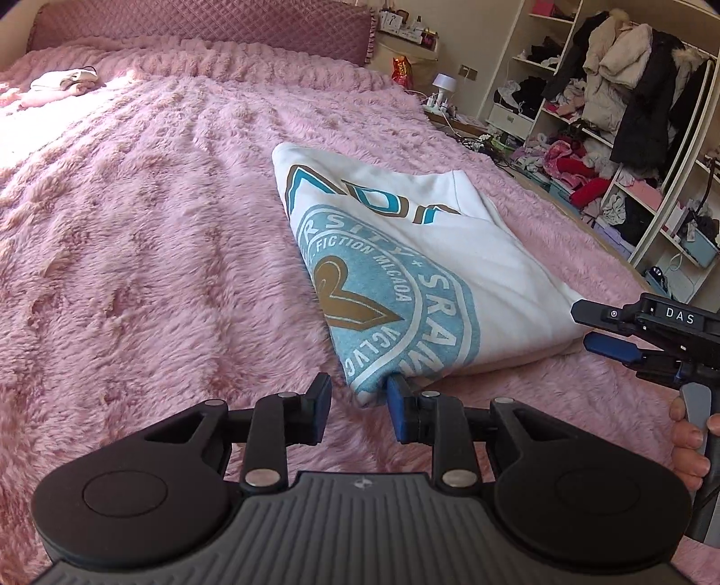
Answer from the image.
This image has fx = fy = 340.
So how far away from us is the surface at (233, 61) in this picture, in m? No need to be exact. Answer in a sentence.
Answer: Relative to the camera, the surface at (233, 61) sits at a depth of 1.10 m.
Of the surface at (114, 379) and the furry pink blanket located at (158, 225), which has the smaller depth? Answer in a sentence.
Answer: In this photo, of the surface at (114, 379) and the furry pink blanket located at (158, 225), the one closer to the camera is the surface at (114, 379).
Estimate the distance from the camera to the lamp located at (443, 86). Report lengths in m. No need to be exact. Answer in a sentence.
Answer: The estimated depth of the lamp located at (443, 86) from the camera is 1.29 m.
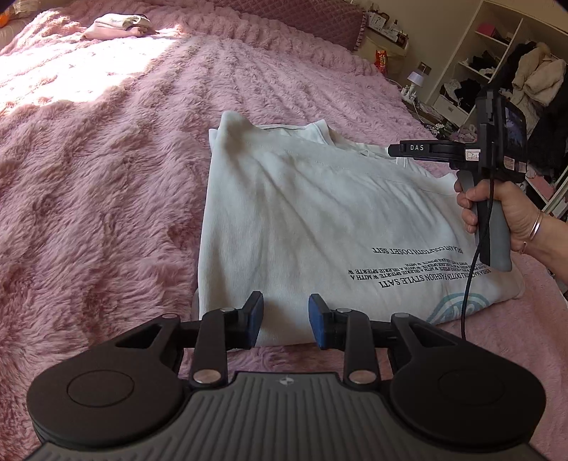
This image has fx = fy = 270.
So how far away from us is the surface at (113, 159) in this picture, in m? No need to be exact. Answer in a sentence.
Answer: Relative to the camera, the surface at (113, 159) sits at a depth of 0.20 m.
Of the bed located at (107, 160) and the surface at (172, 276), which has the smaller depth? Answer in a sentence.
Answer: In this photo, of the bed located at (107, 160) and the surface at (172, 276), the one closer to the camera is the surface at (172, 276).
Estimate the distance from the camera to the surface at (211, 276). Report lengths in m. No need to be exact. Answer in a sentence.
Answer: The estimated depth of the surface at (211, 276) from the camera is 0.16 m.
